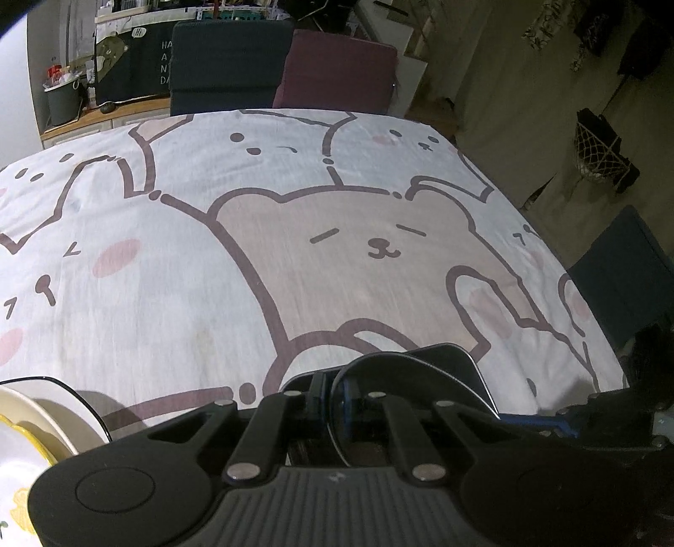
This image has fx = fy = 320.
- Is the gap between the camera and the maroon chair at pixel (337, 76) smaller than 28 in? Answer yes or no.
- No.
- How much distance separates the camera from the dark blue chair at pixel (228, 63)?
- About 29.2 in.
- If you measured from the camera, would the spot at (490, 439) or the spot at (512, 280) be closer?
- The spot at (490, 439).
